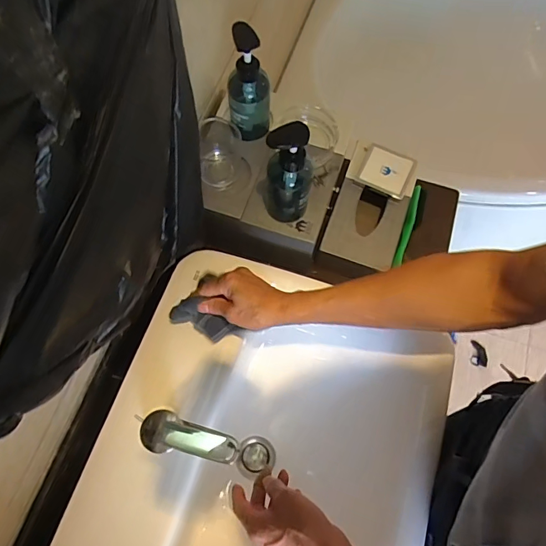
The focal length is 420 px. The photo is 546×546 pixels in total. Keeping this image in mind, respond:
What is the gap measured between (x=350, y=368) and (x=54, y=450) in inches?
17.09

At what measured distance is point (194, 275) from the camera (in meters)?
0.653

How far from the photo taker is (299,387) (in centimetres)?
69.0

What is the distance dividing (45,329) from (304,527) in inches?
12.46

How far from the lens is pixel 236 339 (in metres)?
0.618

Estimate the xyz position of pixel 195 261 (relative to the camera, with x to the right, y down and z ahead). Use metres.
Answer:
(-0.122, -0.018, 0.670)

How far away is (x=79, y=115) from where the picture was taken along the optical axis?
321 mm

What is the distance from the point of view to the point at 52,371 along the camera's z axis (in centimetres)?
37.7

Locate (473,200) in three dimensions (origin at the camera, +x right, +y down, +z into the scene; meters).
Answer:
(0.494, -0.179, 1.043)

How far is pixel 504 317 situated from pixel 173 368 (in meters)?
0.429

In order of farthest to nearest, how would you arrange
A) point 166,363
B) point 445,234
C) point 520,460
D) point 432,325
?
1. point 445,234
2. point 166,363
3. point 432,325
4. point 520,460

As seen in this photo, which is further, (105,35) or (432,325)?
(432,325)

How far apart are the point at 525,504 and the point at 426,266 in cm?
23.3

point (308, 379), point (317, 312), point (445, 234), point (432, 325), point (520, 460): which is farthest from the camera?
point (445, 234)

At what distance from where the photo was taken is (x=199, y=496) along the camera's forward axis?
2.105ft

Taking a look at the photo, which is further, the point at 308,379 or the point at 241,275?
the point at 308,379

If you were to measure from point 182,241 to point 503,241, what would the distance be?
883 mm

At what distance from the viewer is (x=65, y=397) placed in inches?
22.35

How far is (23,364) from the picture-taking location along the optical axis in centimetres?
34.4

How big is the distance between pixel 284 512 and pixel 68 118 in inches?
16.49

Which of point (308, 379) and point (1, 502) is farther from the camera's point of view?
point (308, 379)

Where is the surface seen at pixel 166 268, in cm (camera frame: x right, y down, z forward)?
(-15.5, -0.6, 61.8)

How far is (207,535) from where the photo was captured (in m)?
0.617
